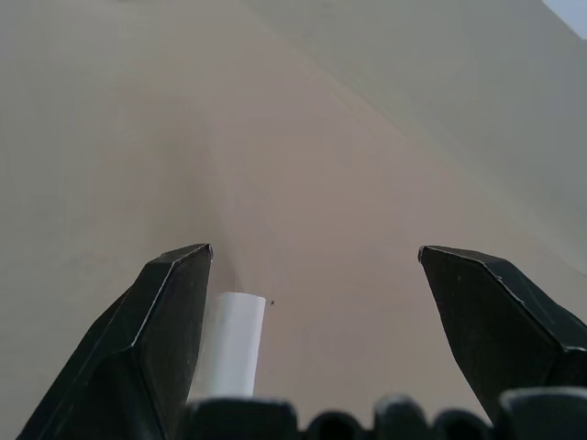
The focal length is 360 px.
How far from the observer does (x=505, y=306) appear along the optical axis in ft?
0.218

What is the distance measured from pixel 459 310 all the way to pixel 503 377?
18 mm

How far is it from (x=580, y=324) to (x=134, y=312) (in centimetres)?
7.6

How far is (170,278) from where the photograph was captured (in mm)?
72

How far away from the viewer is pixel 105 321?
62mm

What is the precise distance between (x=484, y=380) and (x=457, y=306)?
0.65 inches

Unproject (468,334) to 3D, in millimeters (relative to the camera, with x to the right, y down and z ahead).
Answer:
(40, 25, 78)

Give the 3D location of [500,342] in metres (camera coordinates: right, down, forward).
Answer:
(0.041, 0.024, 0.068)

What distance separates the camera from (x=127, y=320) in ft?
0.203

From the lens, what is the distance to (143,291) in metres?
0.068

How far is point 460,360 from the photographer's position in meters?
0.082

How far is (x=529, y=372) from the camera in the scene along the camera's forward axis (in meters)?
0.062

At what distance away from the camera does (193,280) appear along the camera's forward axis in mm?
85

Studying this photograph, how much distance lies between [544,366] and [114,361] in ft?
0.230

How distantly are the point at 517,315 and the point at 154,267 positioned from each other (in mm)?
69

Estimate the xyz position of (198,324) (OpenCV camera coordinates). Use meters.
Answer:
(-0.022, 0.026, 0.089)

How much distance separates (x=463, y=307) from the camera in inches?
3.18
